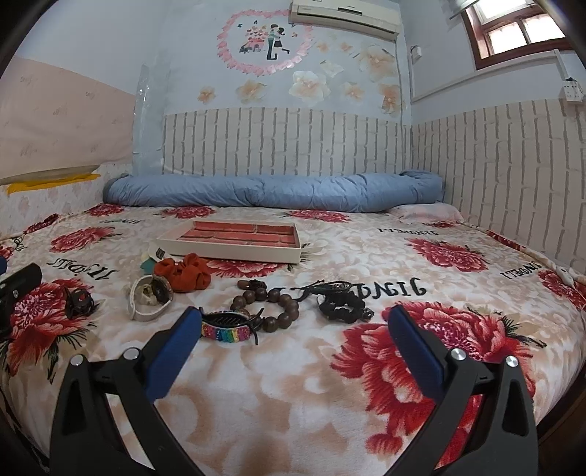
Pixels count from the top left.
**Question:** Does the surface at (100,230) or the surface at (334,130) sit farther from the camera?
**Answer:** The farther one is the surface at (334,130).

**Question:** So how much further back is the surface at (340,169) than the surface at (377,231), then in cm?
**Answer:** Close to 73 cm.

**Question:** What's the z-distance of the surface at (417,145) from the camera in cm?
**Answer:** 136 cm, roughly.

